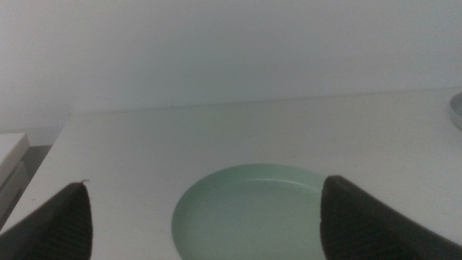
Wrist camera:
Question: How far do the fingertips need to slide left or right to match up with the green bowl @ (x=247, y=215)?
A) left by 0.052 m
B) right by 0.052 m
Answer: B) right by 0.052 m

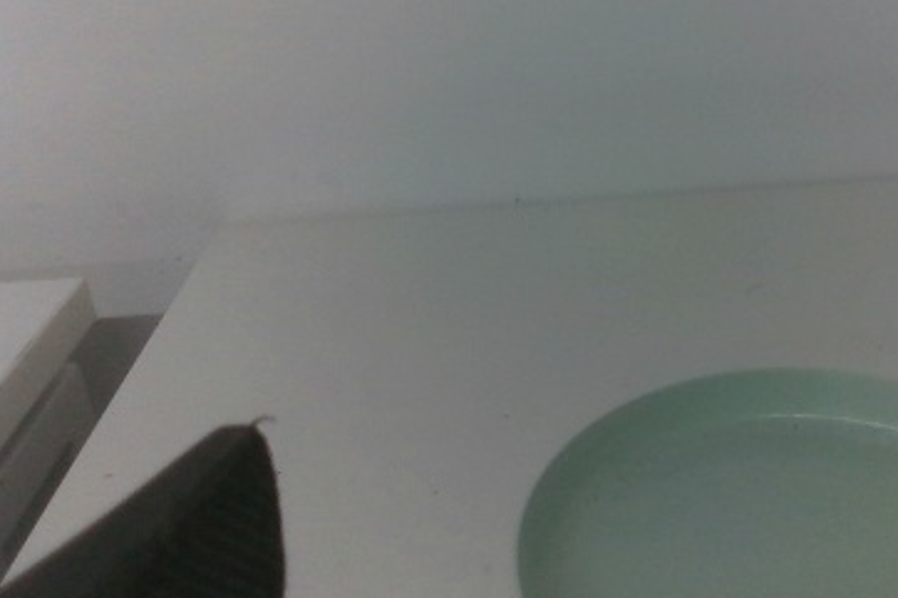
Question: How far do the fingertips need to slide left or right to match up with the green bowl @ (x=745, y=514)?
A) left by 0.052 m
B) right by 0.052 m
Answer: B) right by 0.052 m

